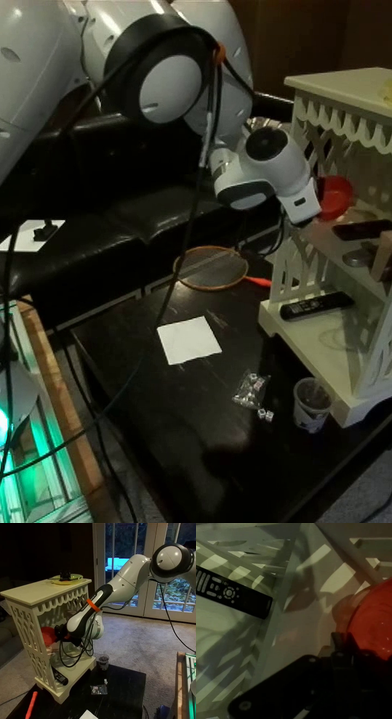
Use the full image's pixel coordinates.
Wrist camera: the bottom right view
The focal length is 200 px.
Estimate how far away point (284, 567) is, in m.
0.380
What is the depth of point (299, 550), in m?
0.170
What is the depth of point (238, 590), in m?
0.436
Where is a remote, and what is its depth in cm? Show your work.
Pixel: (220, 588)
Opposite edges: (214, 601), (224, 577)
Span in pixels = sqrt((224 - 214)^2 + (601 - 577)^2) = 26 px
Physical span: about 5.2 cm
Distance from the camera = focal length * physical span / span in pixels = 200 * 5.2 / 26 = 40.0 cm
